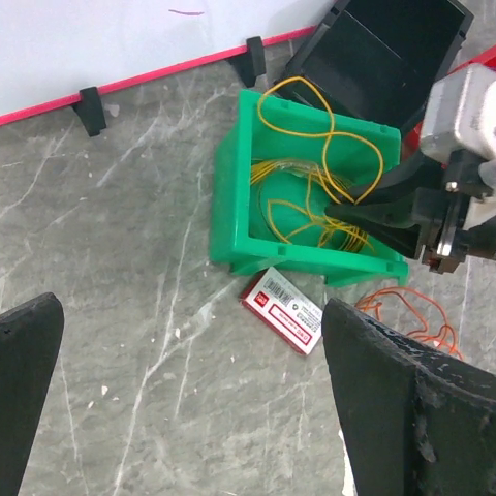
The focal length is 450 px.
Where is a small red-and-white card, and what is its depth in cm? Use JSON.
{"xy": [282, 307], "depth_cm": 35.9}
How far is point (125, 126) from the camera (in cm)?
36.9
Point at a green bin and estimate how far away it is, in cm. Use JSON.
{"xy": [231, 222], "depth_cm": 30.1}
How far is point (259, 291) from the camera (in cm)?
35.6
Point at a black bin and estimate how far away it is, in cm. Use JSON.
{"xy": [392, 47], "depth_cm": 49.1}
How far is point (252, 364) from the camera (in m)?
0.357
